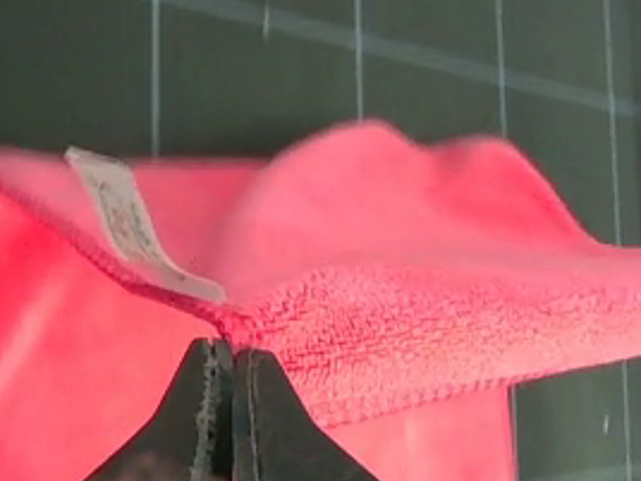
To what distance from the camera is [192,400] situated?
11.6 cm

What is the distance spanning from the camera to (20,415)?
30.3cm

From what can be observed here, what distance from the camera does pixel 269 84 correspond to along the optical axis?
399mm

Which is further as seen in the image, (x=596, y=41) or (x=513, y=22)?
(x=596, y=41)

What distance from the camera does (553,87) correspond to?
1.764 ft

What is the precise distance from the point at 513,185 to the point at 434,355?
308mm

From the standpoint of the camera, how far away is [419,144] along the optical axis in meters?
0.46

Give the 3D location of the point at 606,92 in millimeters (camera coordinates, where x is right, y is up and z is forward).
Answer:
(169, 88, 573)

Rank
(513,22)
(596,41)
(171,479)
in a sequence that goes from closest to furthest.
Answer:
(171,479) → (513,22) → (596,41)

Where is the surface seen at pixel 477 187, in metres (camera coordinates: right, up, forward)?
(0.075, 0.025, 0.460)

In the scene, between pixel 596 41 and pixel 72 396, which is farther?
pixel 596 41

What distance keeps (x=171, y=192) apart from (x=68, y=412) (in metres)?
0.09

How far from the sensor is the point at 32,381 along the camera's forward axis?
0.31 meters

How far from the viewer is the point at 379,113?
44.2 cm

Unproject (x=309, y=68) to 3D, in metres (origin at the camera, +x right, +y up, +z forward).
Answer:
(-0.005, 0.076, 0.416)

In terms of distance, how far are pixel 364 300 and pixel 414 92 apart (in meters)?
0.29

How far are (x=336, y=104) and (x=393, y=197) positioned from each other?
5.0 centimetres

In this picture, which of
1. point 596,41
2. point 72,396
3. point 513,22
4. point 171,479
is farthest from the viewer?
point 596,41

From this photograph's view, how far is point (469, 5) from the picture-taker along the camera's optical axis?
0.49 metres

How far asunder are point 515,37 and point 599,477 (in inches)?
9.74

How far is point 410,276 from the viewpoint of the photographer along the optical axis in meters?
0.19

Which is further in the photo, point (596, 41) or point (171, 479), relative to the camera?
point (596, 41)

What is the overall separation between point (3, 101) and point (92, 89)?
35 millimetres
